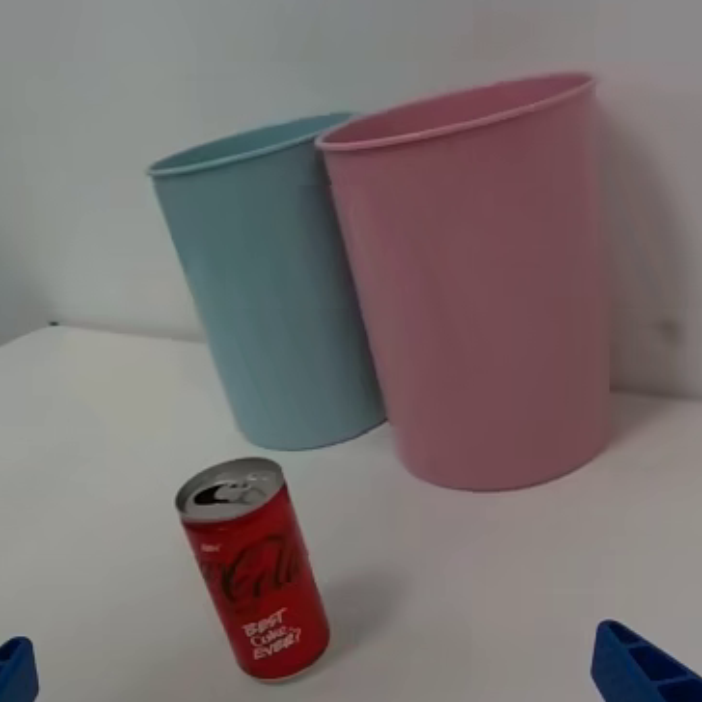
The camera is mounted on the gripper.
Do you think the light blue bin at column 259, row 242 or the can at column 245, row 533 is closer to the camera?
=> the can
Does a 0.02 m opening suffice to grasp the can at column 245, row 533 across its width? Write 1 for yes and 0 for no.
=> 0
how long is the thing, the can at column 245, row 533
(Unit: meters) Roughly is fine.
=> roughly 0.11 m
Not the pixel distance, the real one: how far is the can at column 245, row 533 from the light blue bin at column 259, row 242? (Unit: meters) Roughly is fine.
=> roughly 0.25 m
